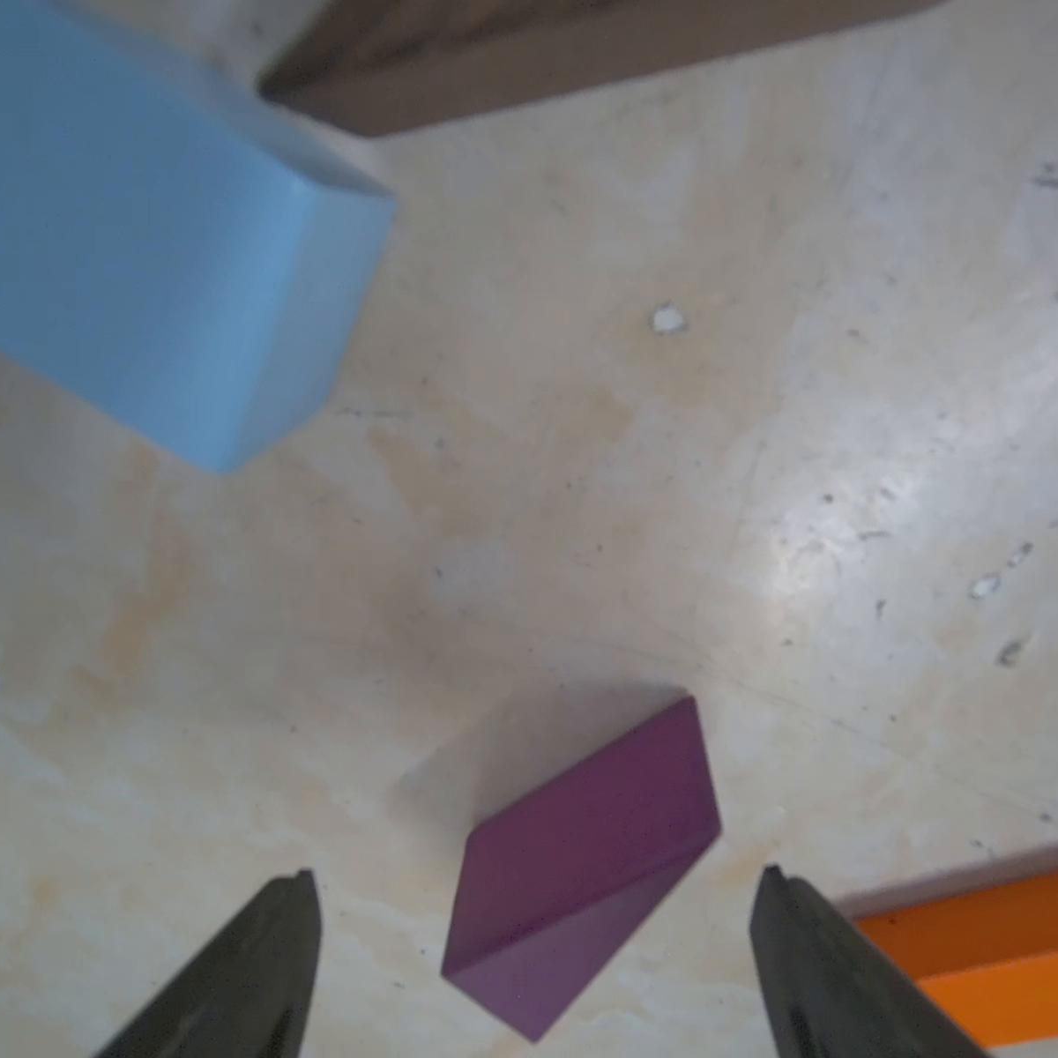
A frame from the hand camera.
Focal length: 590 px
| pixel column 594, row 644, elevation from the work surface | 0 inches |
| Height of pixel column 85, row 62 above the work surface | 1 inch |
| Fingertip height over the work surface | 1 inch |
